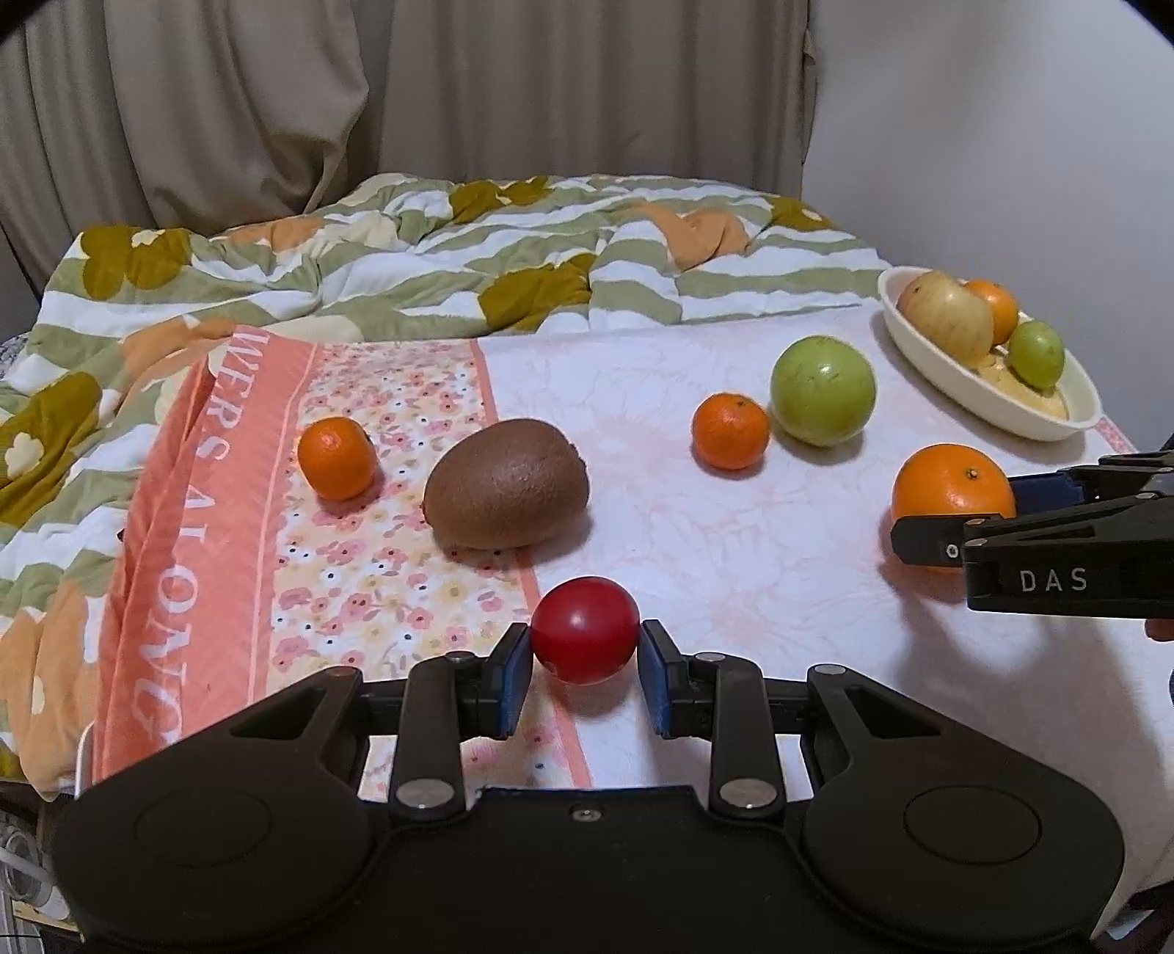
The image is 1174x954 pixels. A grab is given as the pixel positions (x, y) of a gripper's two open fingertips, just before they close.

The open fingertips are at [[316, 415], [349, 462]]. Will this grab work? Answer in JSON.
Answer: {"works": false, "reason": "finger_hits_object"}

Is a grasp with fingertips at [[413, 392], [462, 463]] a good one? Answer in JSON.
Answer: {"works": false, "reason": "misses"}

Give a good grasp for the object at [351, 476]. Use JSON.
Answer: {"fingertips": [[299, 500], [387, 452]]}

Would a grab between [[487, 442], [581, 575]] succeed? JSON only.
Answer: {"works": true}

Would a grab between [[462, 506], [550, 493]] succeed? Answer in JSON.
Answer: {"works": false, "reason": "too_narrow"}

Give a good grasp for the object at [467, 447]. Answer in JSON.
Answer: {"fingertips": [[400, 521], [614, 487]]}

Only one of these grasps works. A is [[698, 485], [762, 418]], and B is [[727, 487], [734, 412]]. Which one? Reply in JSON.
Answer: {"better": "B", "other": "blocked"}

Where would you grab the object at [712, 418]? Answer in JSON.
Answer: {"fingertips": [[690, 396], [776, 501]]}

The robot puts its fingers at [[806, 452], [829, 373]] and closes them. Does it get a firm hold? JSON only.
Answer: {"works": true}

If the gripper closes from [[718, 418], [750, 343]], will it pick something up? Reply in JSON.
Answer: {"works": false, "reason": "misses"}

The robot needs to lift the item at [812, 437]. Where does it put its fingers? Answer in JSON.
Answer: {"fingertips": [[765, 366], [876, 452]]}

